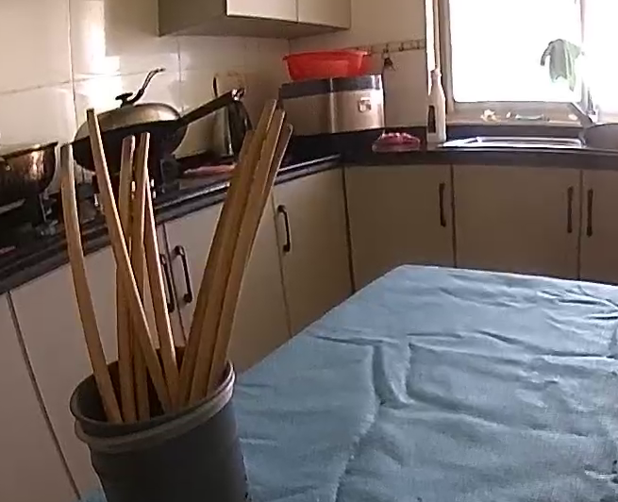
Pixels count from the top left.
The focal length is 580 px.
please estimate depth for the point at <478, 108>
(Unit: m) 2.18 m
I want to know how far the point at <203, 239> is from the camera. (Unit: m) 1.33 m
Out of the point at <332, 47> and the point at <94, 11>, which is closer in? The point at <94, 11>
Guess how far the point at <1, 449> is from the lens. (Unit: m) 0.87 m
Work out how far the point at <1, 449> is from the point at <203, 239>. (Unit: m) 0.64 m
Determine whether the point at <231, 204> is positioned at a distance of less than 0.4 m from the camera. Yes
